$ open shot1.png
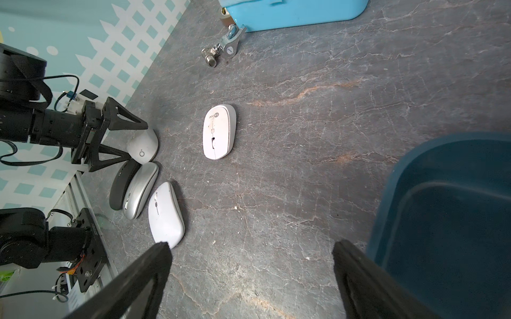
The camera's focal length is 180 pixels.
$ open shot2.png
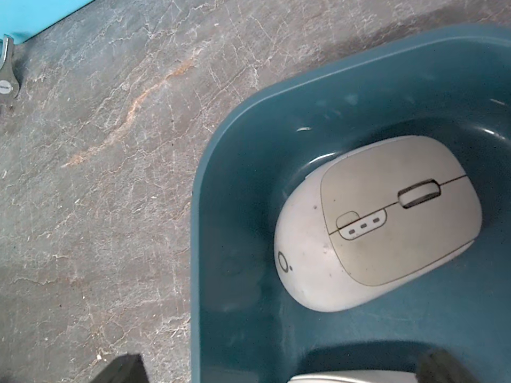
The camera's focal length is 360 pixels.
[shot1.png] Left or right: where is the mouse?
left
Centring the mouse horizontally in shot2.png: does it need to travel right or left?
left
